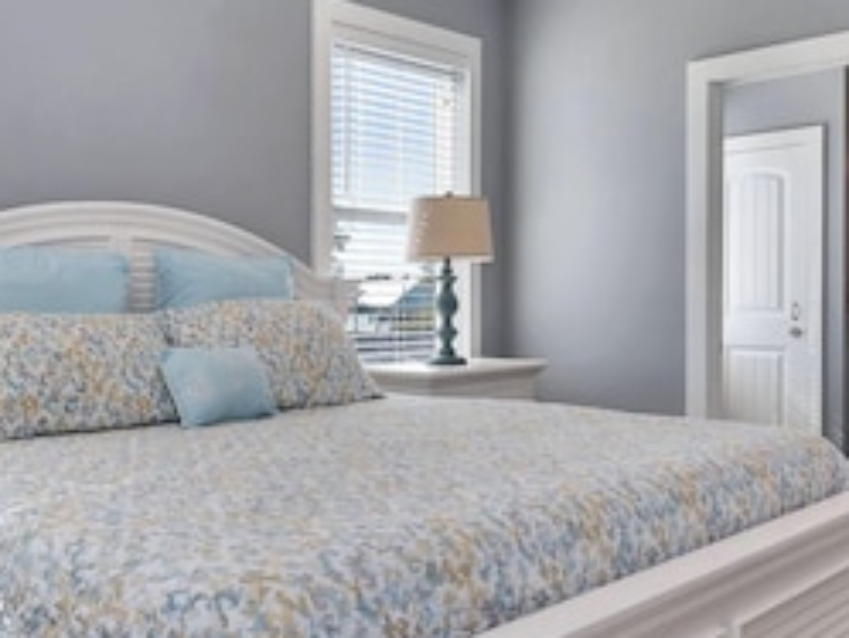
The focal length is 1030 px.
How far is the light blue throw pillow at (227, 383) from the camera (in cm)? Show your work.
Endpoints: (166, 387), (273, 388)
Actual span ≈ 27.7 cm
Apparent span = √((273 − 166)² + (388 − 387)²) = 107 px
Distance from the camera = focal length × actual span ÷ apparent span = 1030 × 27.7 ÷ 107 = 266.6 cm
